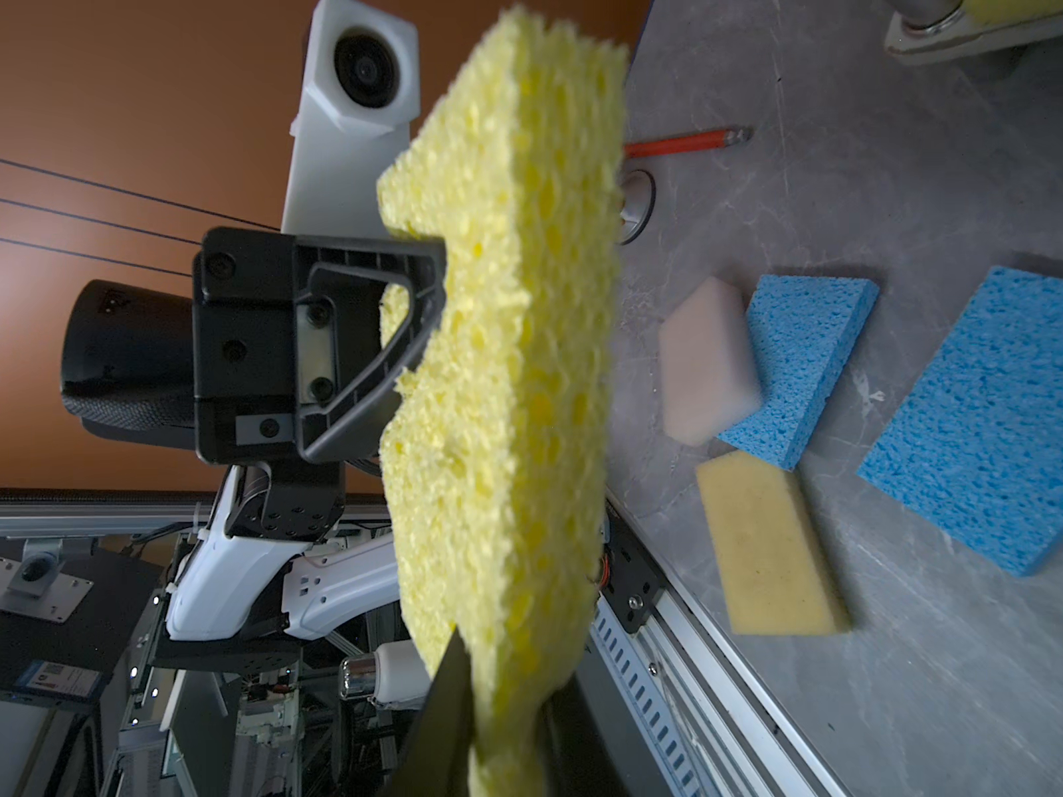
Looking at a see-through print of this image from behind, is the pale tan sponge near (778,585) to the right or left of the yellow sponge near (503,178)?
left
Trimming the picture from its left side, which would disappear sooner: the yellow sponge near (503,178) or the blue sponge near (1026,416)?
the yellow sponge
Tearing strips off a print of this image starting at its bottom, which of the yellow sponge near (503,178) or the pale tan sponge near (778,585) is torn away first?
the pale tan sponge
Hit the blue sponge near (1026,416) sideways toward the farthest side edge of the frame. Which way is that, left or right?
left
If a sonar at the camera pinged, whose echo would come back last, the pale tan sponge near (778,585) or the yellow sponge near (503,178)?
the pale tan sponge
